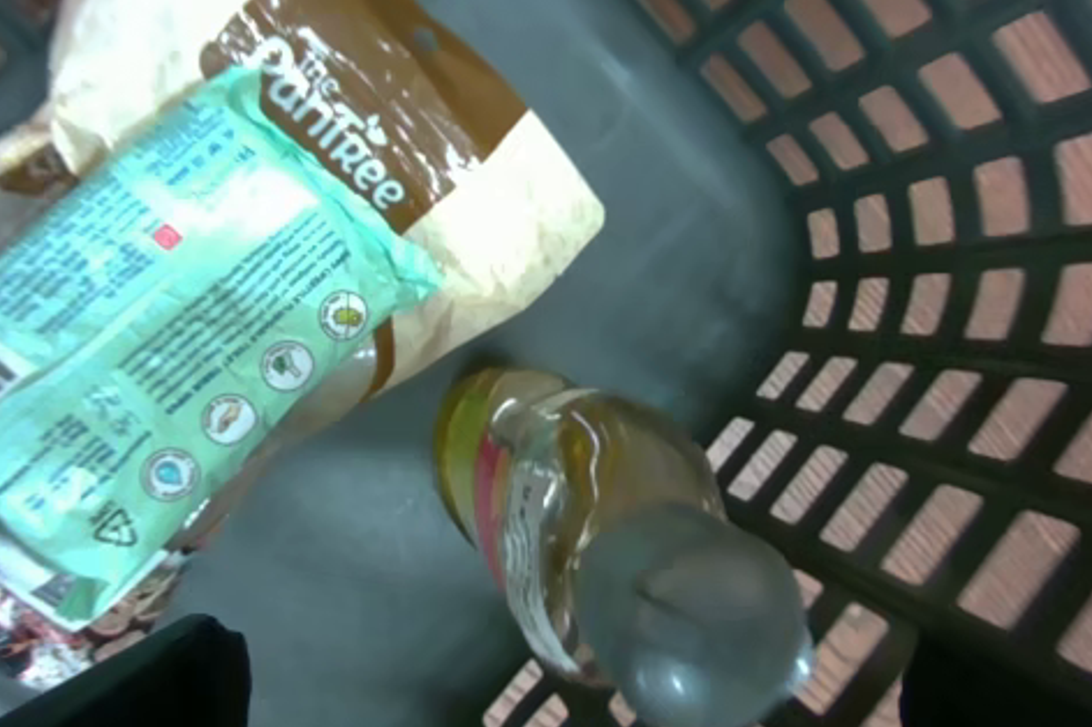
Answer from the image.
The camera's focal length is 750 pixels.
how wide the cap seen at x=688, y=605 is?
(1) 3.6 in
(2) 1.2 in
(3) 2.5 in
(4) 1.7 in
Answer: (2) 1.2 in
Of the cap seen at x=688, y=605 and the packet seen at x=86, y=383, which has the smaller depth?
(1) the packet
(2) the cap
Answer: (2) the cap
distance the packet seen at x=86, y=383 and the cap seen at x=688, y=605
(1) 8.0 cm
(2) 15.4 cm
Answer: (2) 15.4 cm
